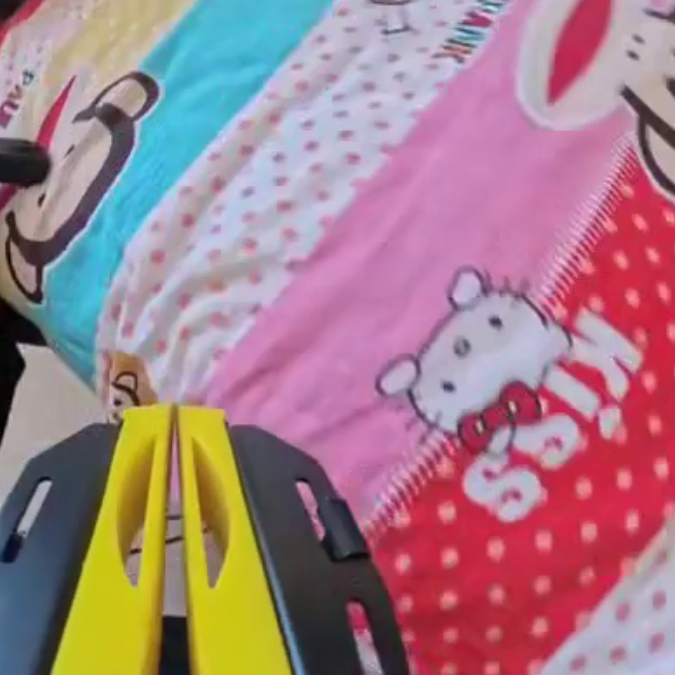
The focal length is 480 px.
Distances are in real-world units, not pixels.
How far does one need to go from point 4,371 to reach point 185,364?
359 millimetres

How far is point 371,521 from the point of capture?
22.7 cm

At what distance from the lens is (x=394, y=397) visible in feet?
0.798

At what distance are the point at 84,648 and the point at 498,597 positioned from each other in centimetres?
20.9

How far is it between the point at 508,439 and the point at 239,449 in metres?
0.169

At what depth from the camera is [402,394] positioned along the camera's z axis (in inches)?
9.58

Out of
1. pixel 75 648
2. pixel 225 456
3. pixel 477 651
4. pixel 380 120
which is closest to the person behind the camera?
pixel 75 648

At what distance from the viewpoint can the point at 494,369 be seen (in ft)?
0.801

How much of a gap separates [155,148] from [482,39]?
23.4 centimetres

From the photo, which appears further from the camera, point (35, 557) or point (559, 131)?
point (559, 131)

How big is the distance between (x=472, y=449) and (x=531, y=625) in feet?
0.290

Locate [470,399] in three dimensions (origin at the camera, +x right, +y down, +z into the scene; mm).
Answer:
(66, 28, 240)

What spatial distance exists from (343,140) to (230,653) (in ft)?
0.934

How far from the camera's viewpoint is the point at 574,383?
0.238m

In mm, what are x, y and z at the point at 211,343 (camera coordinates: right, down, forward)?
(-70, 3, 267)

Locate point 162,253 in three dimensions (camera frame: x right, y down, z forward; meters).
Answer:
(-0.104, -0.054, 0.285)

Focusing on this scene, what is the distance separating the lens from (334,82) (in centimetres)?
30.5

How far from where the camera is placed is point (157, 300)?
0.277 m

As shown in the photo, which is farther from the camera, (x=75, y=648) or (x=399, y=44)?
(x=399, y=44)

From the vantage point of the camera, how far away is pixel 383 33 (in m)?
0.312

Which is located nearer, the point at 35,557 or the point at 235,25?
the point at 35,557

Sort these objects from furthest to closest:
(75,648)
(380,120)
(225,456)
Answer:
1. (380,120)
2. (225,456)
3. (75,648)

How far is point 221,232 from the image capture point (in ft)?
0.930
